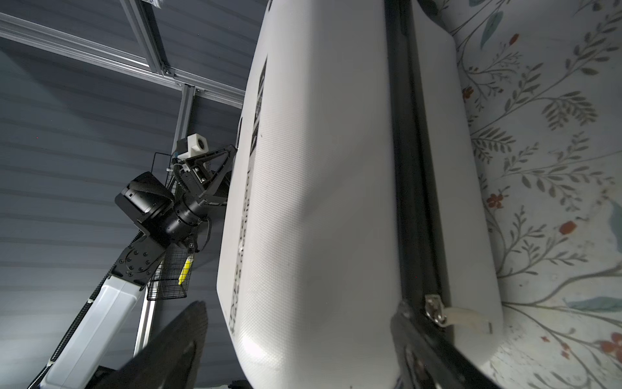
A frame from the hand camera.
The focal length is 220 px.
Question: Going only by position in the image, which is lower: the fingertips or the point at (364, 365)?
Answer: The point at (364, 365).

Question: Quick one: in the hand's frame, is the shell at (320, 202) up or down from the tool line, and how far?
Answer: 2.9 cm up.

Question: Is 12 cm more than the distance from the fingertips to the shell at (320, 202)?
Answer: Yes.

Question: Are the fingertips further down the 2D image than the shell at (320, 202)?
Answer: Yes.

